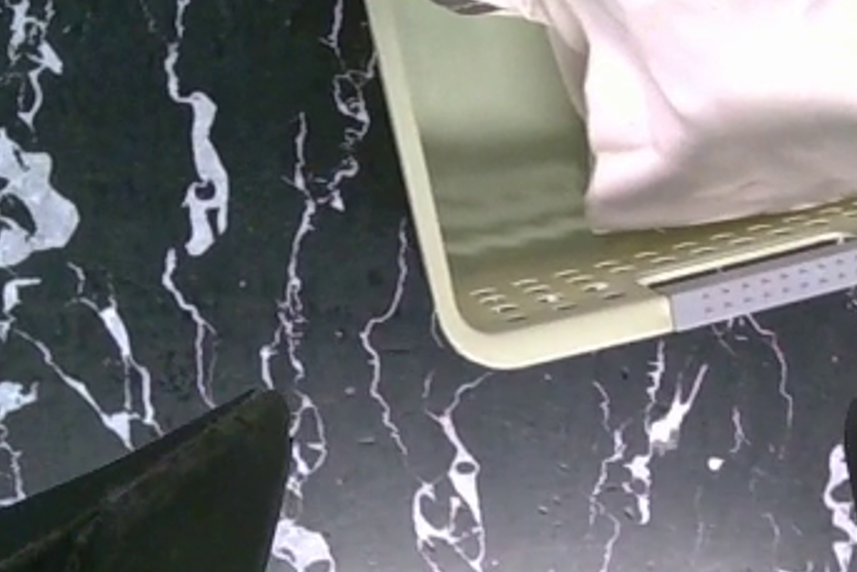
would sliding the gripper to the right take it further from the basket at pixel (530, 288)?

Yes

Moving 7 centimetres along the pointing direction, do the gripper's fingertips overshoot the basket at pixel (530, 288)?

No

